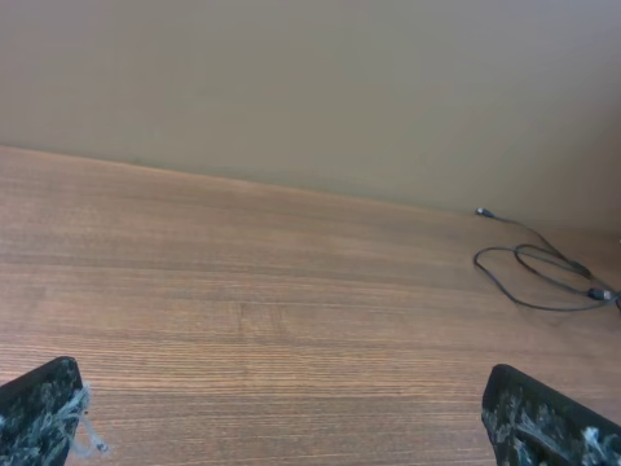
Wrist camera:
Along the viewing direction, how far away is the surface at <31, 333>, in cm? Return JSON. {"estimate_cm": 29.3}
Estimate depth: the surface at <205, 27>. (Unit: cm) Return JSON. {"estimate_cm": 52.2}
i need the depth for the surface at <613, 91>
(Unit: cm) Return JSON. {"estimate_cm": 70.3}
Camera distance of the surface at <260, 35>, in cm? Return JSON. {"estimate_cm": 54.1}
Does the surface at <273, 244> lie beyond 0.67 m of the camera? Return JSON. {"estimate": false}
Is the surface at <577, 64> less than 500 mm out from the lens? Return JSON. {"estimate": false}
